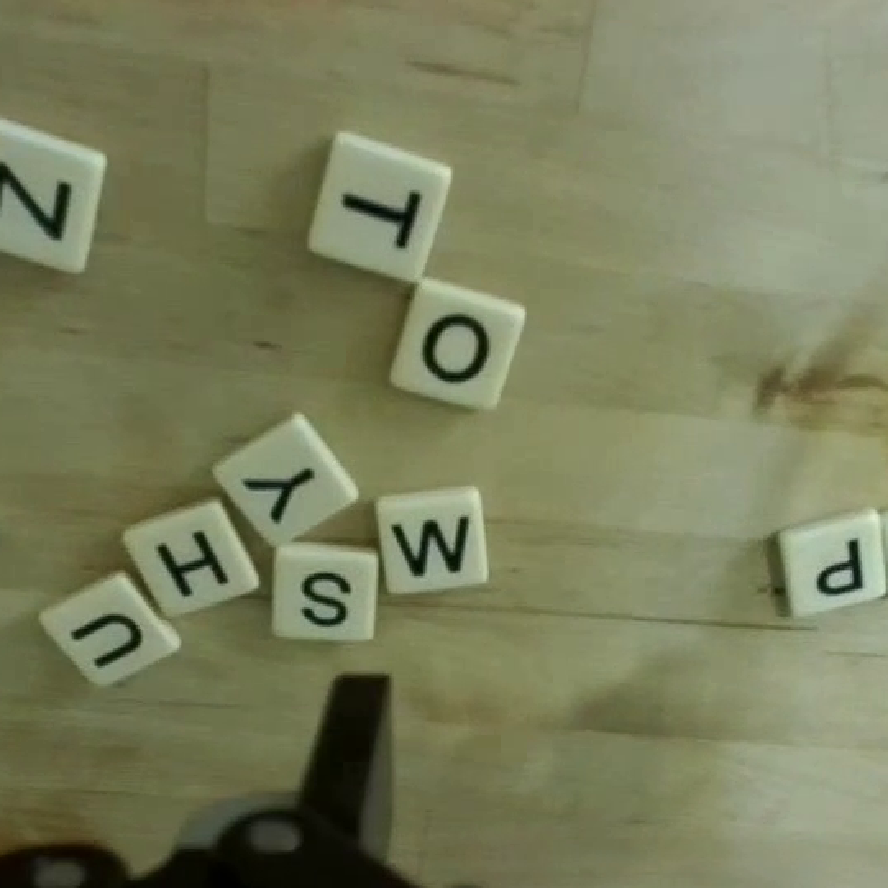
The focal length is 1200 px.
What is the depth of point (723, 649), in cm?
23.8
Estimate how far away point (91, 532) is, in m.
0.214
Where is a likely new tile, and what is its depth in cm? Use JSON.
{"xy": [463, 325], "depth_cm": 19.7}
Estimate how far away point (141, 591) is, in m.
0.218
